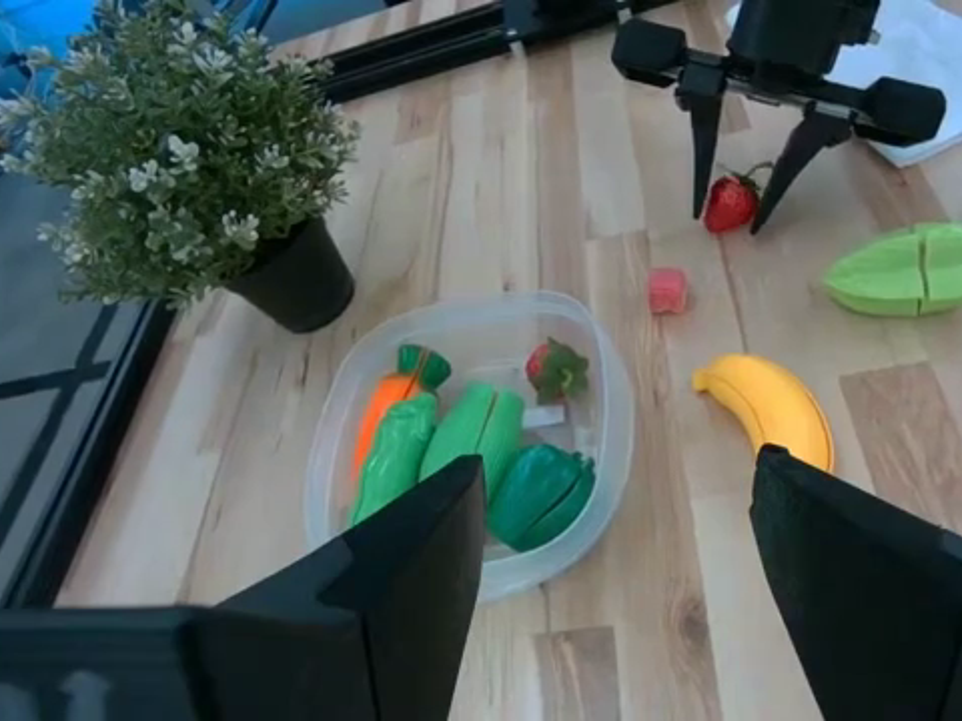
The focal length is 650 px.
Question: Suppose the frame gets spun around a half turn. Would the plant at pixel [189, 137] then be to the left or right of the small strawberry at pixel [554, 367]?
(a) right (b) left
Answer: a

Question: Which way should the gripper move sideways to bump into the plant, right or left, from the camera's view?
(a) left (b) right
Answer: a

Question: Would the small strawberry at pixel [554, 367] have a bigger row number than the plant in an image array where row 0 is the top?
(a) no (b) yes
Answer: b

